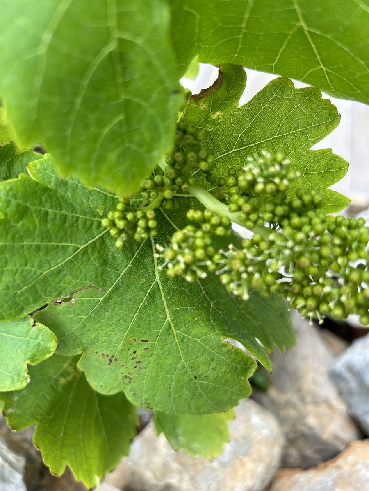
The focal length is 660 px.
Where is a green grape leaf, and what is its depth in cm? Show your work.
Location: (271, 129)
Edges: (194, 95), (346, 169)
Size in pixels = √((346 - 194)² + (169 - 95)²) = 169 px
True size ≈ 5.5 cm
Distance = focal length × true size / size in pixels = 660 × 5.5 / 169 = 21.5 cm
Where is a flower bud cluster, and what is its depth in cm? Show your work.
Location: (160, 187)
Edges: (115, 244), (207, 132)
Size in pixels = √((207 - 115)² + (244 - 132)²) = 145 px
True size ≈ 4.2 cm
Distance = focal length × true size / size in pixels = 660 × 4.2 / 145 = 19.1 cm
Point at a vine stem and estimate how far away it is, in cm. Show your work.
Location: (219, 207)
Edges: (159, 164), (267, 237)
Size in pixels = √((267 - 159)² + (237 - 164)²) = 130 px
True size ≈ 3.7 cm
Distance = focal length × true size / size in pixels = 660 × 3.7 / 130 = 18.8 cm
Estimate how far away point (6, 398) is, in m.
0.261
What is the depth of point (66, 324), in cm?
21.7
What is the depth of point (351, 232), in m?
0.169
